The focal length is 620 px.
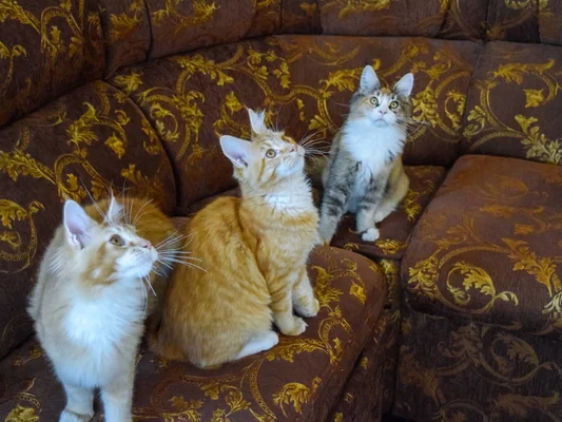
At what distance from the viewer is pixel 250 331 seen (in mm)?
1377

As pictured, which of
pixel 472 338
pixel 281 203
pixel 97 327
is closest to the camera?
pixel 97 327

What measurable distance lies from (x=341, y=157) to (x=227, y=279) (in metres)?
0.80

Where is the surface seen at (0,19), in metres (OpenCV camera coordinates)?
(-0.66, -0.45, 1.44)

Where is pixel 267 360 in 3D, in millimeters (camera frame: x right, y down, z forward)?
(-30, 329, 1369)

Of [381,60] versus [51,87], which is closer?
[51,87]

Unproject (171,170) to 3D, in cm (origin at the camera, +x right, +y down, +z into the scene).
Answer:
(-33, -12, 184)

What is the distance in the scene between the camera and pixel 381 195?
78.2 inches

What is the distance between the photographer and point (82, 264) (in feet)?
3.57

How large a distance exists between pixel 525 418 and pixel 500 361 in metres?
0.19

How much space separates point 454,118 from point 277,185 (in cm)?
106

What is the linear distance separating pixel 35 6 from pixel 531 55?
166cm

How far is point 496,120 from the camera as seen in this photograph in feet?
7.29

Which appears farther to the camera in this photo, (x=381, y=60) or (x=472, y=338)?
(x=381, y=60)

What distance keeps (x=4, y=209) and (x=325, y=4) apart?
1488 mm

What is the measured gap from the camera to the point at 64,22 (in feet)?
5.20

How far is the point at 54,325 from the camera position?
1.15 m

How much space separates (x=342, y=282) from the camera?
5.40ft

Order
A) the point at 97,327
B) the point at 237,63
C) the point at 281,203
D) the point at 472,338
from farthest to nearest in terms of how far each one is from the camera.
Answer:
the point at 237,63, the point at 472,338, the point at 281,203, the point at 97,327

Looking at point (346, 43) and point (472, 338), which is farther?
point (346, 43)

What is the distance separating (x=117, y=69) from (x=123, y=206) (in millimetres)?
645

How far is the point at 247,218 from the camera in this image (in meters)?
1.43

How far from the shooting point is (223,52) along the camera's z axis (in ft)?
6.87
